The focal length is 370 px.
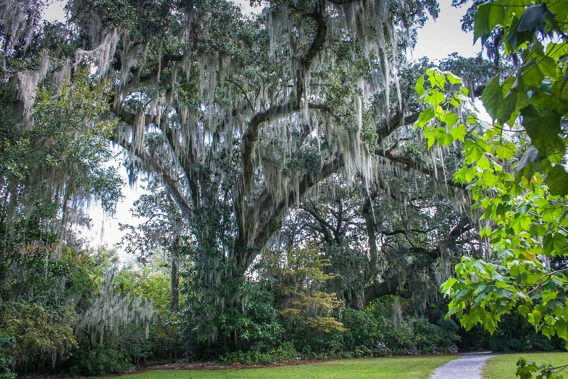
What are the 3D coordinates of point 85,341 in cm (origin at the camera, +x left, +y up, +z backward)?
(485, -372, -912)

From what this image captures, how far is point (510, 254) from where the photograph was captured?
1.81 meters

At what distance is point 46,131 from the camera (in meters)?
6.03

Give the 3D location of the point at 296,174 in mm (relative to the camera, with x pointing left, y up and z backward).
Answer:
(-359, 428, -10586)

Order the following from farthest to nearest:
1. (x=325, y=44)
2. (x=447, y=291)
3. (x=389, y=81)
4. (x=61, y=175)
1. (x=389, y=81)
2. (x=325, y=44)
3. (x=61, y=175)
4. (x=447, y=291)

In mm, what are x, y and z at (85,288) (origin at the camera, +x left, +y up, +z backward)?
(5142, -2557, -9680)

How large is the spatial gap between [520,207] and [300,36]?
24.8ft

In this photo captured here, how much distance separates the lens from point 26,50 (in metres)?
7.61

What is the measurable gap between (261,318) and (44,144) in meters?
7.63

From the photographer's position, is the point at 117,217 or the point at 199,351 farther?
the point at 199,351

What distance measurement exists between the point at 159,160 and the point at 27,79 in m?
5.15

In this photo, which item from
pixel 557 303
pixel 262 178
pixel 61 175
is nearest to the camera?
pixel 557 303

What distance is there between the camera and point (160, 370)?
9688 mm

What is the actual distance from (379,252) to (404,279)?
4.98 ft

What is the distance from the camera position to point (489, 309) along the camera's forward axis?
7.02 feet

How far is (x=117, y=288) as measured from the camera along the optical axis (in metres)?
11.5

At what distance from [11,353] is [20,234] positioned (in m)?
2.12

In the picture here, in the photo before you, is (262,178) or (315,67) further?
(262,178)

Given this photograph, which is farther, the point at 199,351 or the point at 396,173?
the point at 396,173

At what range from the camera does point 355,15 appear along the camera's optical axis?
291 inches

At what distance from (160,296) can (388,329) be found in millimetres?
9563

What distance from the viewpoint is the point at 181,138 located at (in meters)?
10.4

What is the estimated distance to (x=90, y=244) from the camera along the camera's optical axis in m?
12.9
